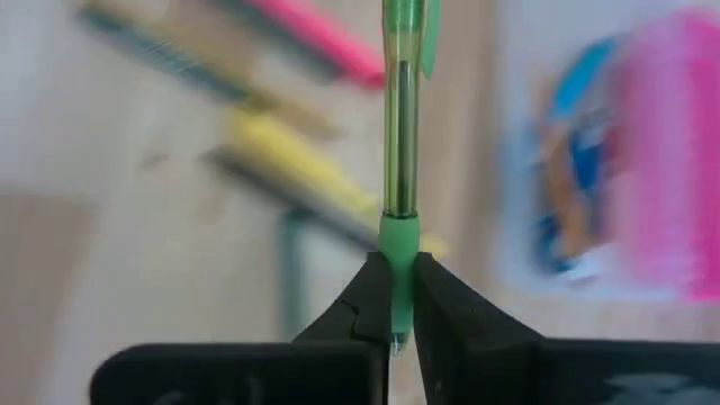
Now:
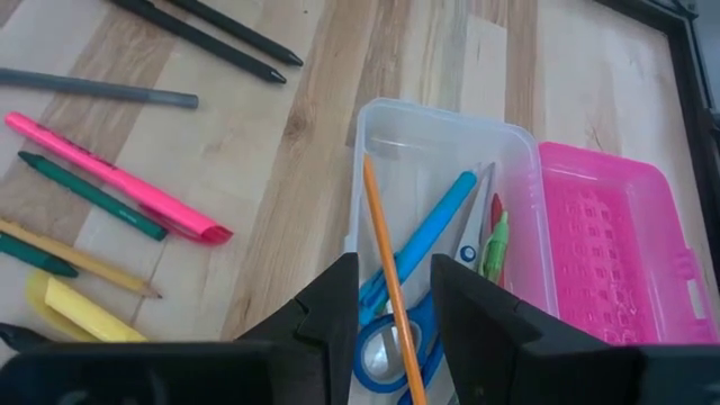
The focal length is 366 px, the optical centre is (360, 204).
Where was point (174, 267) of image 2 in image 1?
[343, 109]
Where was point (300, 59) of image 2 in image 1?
out of view
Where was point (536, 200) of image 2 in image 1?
[666, 64]
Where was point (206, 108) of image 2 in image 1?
out of view
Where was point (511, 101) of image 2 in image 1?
out of view
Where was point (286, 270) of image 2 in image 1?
[439, 120]
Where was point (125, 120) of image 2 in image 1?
out of view
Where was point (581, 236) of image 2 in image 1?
[678, 109]
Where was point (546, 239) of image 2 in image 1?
[673, 101]
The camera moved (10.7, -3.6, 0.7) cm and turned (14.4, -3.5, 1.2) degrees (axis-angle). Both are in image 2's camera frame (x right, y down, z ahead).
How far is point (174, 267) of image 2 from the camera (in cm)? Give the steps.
In image 1: (343, 109)
Lens distortion: small
With the camera's turn undone = (343, 109) rotated by (-14.4, 3.5, -1.2) degrees = (365, 203)
Parallax in x = 365 - 174 = 191 px
Pixels from centre = 365 - 360 = 5 px
Depth = (focal length * move right - pixels from centre * move ahead) / parallax = (366 * 10.7 - 5 * 0.7) / 191 = (3916.2 - 3.5) / 191 = 3912.7 / 191 = 20.5 cm
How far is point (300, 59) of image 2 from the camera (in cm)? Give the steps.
In image 1: out of view, so can't triangulate
Depth by eye: about 27.6 cm
